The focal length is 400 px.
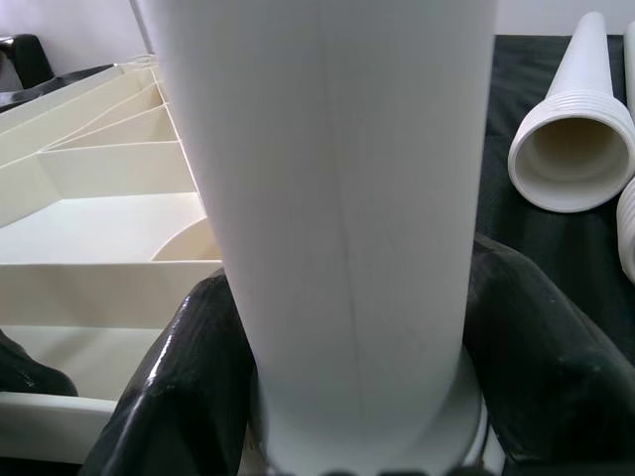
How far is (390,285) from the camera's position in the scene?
0.052 metres

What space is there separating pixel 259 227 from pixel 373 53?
0.025 m

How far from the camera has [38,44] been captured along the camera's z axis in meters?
0.850

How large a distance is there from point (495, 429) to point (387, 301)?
0.104 feet

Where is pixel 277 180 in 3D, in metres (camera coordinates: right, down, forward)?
(-0.005, -0.006, 0.050)

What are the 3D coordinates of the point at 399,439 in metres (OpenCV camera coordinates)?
(0.012, 0.032, 0.062)

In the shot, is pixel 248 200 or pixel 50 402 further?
pixel 50 402

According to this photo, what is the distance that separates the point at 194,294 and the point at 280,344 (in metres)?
0.022

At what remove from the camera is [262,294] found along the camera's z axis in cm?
5.4

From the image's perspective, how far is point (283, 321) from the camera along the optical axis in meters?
0.055

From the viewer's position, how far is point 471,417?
0.211ft

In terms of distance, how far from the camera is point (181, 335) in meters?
0.061

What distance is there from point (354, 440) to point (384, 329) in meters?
0.021

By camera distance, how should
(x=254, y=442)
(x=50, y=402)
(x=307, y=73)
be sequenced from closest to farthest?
(x=307, y=73), (x=254, y=442), (x=50, y=402)

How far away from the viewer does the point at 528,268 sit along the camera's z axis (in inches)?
2.54

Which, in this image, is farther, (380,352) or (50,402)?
(50,402)

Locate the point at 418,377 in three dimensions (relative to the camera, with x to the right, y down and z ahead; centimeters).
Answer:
(1.4, 2.1, 5.9)

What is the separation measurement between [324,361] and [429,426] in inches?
0.85

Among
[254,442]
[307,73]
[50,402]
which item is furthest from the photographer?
[50,402]

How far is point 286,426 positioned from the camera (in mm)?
64

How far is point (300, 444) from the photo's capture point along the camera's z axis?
2.51 inches

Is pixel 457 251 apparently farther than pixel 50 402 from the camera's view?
No

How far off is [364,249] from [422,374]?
22 millimetres
